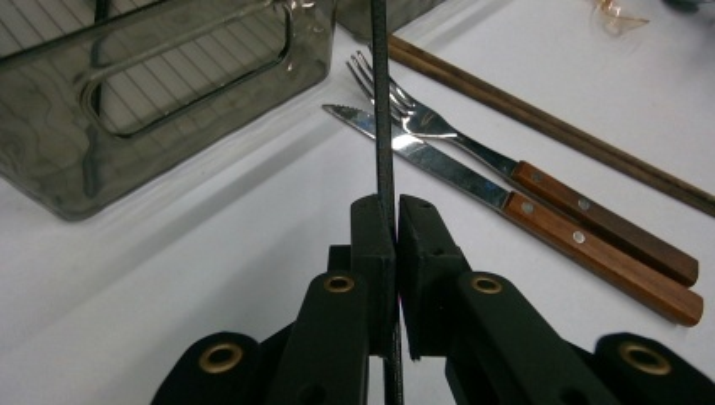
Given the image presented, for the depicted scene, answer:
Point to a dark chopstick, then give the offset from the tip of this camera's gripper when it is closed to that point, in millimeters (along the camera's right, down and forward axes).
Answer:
(381, 108), offset (-2, -37, 1)

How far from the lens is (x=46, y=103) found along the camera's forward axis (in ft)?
0.36

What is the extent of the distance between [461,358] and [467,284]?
0.01 meters

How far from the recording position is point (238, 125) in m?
0.18

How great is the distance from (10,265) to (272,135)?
0.388 feet

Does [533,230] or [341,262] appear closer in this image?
[341,262]

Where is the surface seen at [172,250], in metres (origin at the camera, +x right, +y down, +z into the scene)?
(-0.078, 0.020, 0.154)

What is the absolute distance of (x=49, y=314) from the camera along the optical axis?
137 millimetres

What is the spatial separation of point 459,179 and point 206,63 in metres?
0.15

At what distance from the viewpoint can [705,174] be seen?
22.1cm

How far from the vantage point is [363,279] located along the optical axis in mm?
71

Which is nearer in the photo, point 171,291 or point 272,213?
point 171,291

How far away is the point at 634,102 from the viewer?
24.2 centimetres

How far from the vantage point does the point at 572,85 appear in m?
0.24

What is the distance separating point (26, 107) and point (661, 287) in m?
0.25

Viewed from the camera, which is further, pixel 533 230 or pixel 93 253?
pixel 533 230

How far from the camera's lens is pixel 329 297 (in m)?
0.07

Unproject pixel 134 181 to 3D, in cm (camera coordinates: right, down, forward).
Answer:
(-9.7, -0.9, 15.8)
